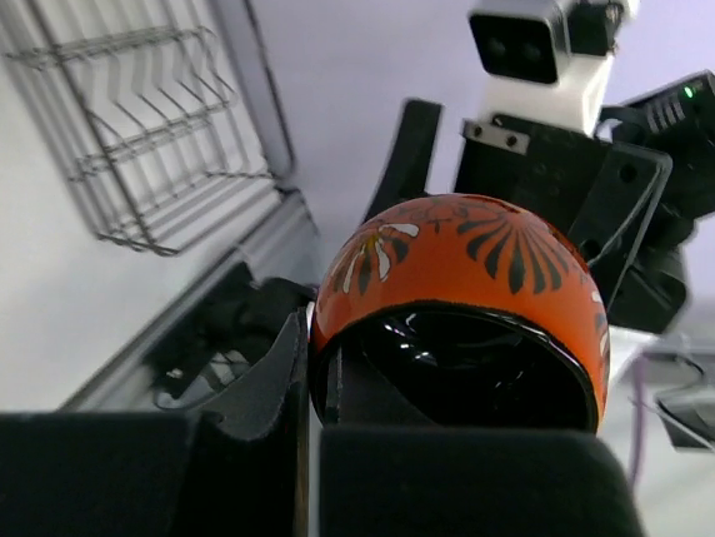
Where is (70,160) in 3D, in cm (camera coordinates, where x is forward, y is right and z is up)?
(46.1, -27.7, 10.4)

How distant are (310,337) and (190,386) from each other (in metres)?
0.504

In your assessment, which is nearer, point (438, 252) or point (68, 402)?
point (438, 252)

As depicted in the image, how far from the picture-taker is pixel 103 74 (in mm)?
495

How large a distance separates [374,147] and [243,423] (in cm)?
68.1

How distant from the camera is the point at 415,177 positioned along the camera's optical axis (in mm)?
257

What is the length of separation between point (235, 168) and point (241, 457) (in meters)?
0.676

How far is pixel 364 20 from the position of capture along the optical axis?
2.029ft

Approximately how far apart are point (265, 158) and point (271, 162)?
27 millimetres

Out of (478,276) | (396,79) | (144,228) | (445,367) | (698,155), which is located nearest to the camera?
(478,276)

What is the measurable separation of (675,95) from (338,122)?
0.514 meters

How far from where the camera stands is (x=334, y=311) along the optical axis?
0.387ft

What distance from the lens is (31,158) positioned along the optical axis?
0.429 m

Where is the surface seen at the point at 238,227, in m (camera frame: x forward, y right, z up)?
(0.681, -0.167, 0.058)

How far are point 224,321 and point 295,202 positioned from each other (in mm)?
296

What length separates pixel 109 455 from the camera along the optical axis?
3.1 centimetres

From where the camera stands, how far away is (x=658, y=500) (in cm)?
99.4

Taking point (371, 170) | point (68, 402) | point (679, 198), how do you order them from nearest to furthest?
point (679, 198) < point (68, 402) < point (371, 170)

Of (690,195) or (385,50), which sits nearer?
(690,195)

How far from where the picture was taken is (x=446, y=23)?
0.588 m

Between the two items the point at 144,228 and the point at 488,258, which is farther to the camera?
the point at 144,228

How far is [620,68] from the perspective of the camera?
1.863 ft

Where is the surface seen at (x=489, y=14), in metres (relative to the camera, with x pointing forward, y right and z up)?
(0.219, 0.059, 0.114)
